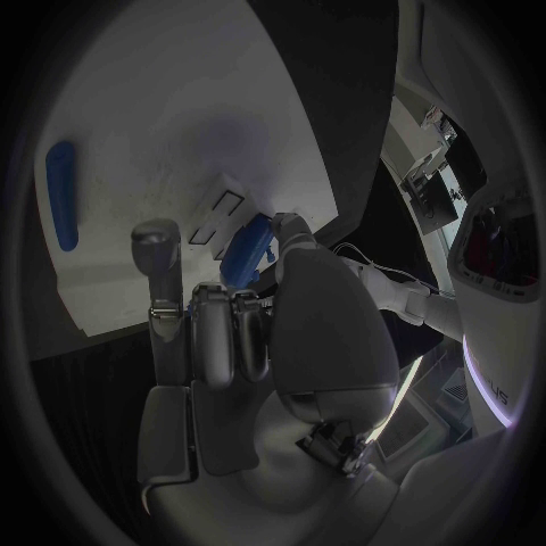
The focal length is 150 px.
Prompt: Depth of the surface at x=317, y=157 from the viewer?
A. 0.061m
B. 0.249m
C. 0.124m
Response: C

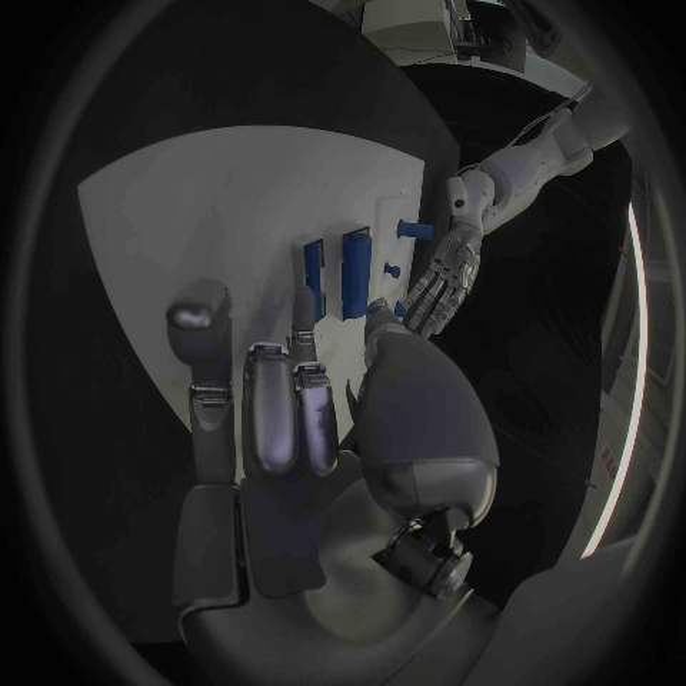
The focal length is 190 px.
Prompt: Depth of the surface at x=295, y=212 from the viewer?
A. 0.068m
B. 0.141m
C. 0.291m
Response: B

